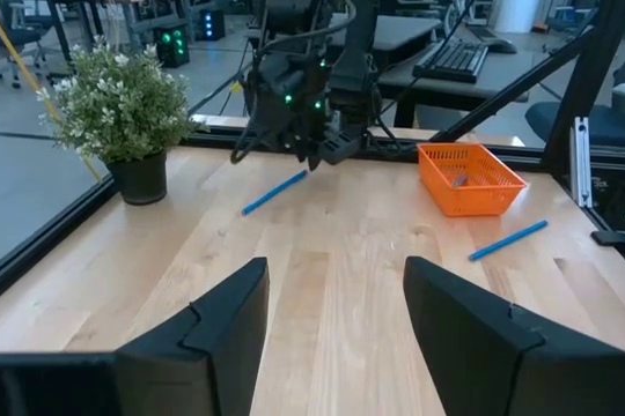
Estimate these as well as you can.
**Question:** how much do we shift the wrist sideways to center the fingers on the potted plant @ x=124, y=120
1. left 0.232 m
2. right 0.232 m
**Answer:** 1

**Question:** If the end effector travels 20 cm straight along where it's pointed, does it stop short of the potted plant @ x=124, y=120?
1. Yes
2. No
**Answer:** 1

